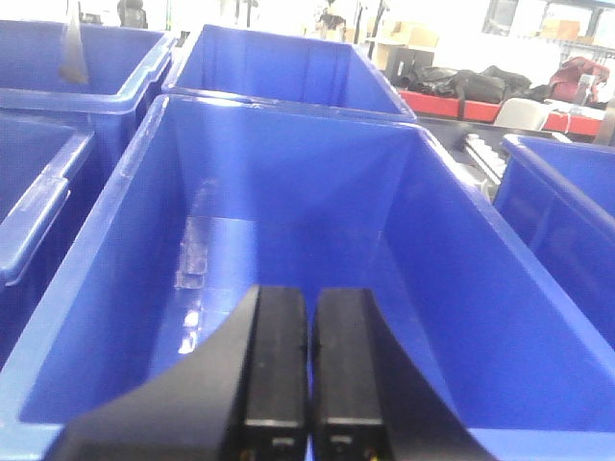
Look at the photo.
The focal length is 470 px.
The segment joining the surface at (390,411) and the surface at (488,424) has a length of 39 centimetres.
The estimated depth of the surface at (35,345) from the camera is 24 centimetres.
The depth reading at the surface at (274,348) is 9 centimetres.
